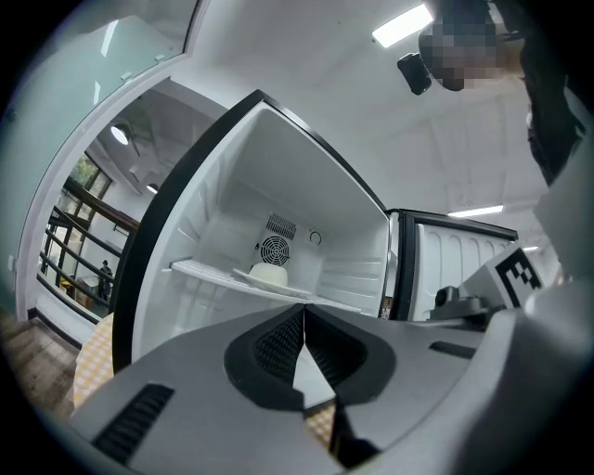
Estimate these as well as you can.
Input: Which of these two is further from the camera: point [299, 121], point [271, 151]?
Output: point [271, 151]
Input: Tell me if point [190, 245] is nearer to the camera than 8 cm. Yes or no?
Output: No.
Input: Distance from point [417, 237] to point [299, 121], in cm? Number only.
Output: 34.1
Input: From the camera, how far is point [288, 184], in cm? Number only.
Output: 31.1
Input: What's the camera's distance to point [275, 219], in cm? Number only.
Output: 37.9
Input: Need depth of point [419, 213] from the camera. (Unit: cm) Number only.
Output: 28.0
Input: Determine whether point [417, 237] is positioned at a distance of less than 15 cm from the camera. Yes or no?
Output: No.
